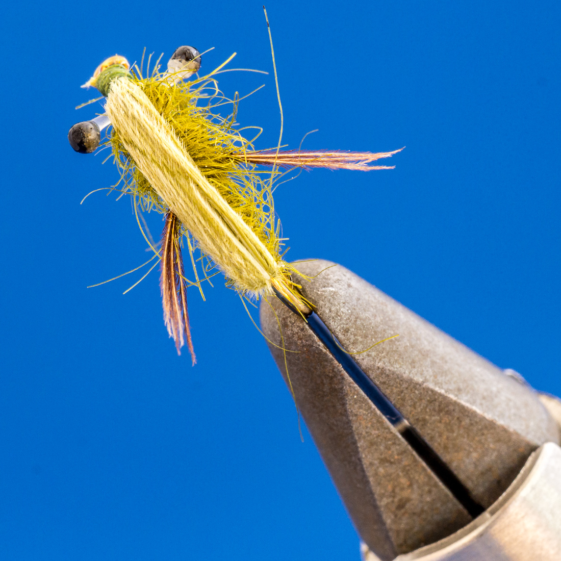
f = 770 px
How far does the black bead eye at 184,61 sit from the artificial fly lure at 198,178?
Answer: 6 mm
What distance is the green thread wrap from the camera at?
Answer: 32 mm
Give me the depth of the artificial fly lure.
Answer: 31 mm
